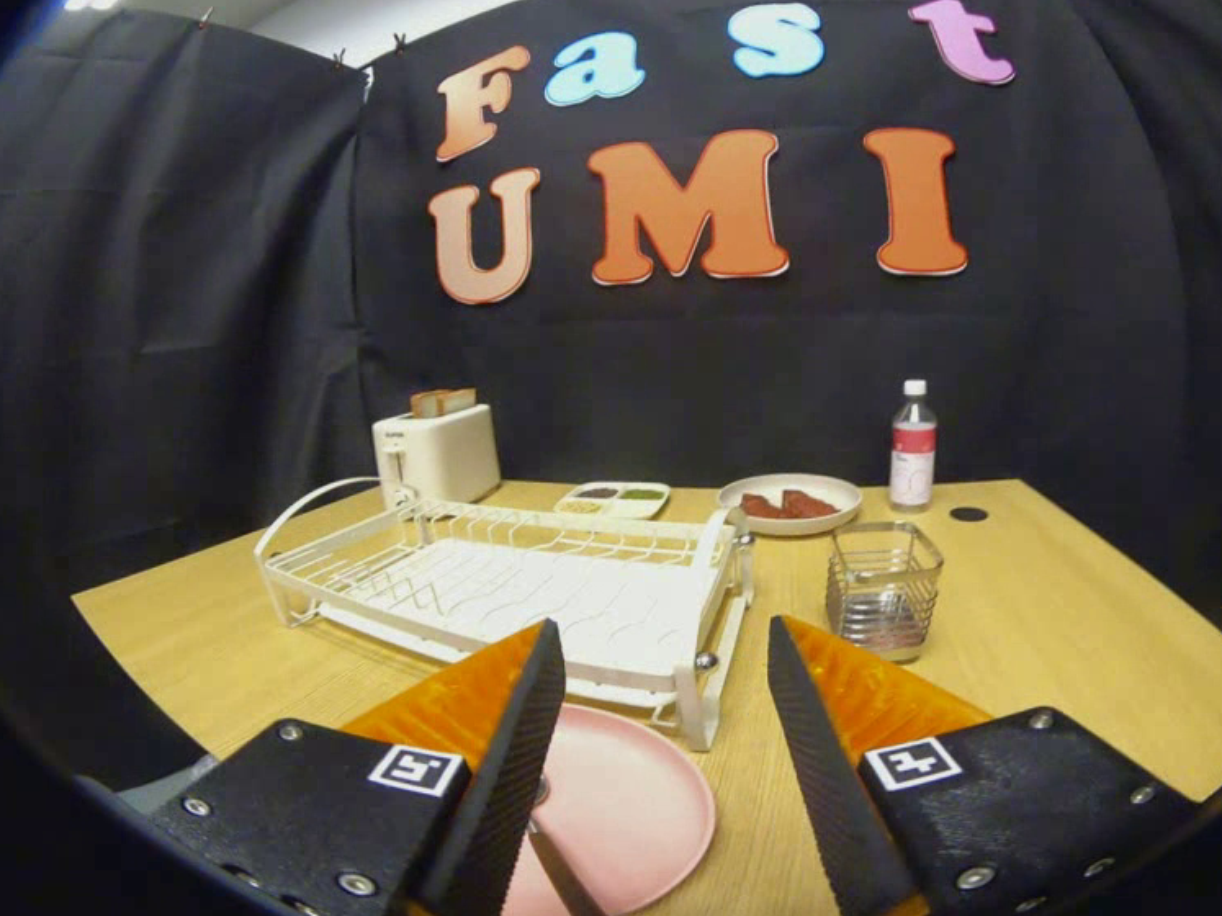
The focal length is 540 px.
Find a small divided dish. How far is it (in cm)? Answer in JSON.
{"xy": [615, 498], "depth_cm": 74.7}
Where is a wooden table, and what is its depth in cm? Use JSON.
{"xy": [1070, 648], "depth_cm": 28.0}
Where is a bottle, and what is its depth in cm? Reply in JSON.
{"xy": [912, 445], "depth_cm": 63.0}
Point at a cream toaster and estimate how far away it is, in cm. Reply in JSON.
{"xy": [437, 449], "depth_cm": 67.2}
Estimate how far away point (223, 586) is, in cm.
42.0
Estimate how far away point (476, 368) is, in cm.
100.8
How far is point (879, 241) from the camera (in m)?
0.760
